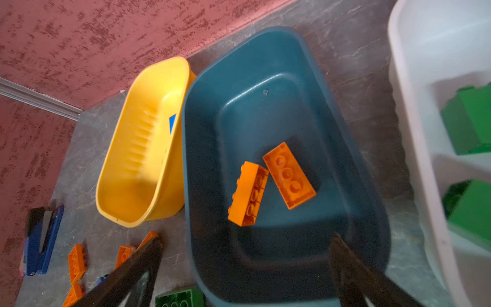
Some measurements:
Checking: how far is the white container from my camera right now? Answer: Roughly 159 mm.
Is the orange brick seen at (292,182) small enough across to fit a 20 mm opening? Answer: No.
How long is the orange brick seen at (292,182) in actual size? Answer: 63 mm.
How far would I have to move to get from the orange brick seen at (292,182) to the white container seen at (438,31) in a straight line? Answer: About 188 mm.
distance from camera to the orange brick seen at (292,182)? Answer: Approximately 184 mm.
